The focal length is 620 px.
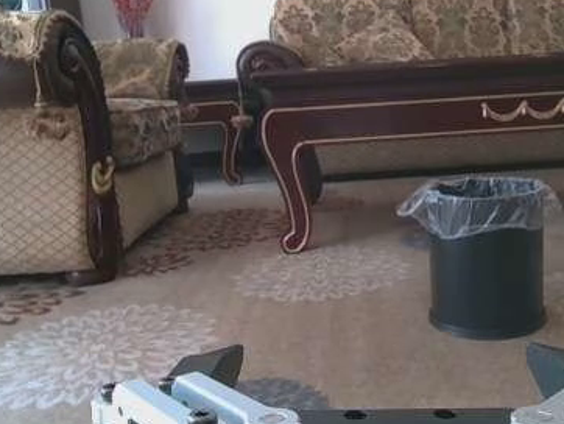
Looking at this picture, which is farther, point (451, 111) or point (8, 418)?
point (451, 111)

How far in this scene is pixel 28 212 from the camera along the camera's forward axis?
1579mm

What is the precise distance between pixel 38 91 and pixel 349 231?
98.1 cm

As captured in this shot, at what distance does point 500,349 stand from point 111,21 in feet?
10.900

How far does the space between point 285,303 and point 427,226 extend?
1.312 feet

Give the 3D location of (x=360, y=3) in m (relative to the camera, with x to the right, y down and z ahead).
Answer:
(0.429, -1.121, 3.291)

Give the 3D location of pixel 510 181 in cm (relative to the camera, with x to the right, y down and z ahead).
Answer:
(44.6, -5.9, 115.9)

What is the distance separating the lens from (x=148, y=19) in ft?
12.180

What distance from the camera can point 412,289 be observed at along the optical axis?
54.00 inches

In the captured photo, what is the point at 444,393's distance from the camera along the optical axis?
906mm

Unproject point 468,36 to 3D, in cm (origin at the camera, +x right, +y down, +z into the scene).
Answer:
(101.1, -95.1, 324.2)

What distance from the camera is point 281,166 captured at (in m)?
1.714

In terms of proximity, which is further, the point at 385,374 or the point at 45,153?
the point at 45,153

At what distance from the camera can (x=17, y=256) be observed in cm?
159.9

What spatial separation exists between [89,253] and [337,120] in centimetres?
72.3

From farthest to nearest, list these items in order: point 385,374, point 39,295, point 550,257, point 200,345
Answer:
1. point 39,295
2. point 550,257
3. point 200,345
4. point 385,374

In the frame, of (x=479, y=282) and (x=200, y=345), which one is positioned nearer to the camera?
(x=479, y=282)

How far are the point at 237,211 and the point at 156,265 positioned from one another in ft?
2.254

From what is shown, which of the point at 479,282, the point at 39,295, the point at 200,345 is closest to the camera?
the point at 479,282

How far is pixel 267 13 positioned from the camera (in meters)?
3.643

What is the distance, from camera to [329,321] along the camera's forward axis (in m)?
1.235

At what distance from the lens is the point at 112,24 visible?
12.263ft

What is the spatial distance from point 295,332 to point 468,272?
1.169 ft
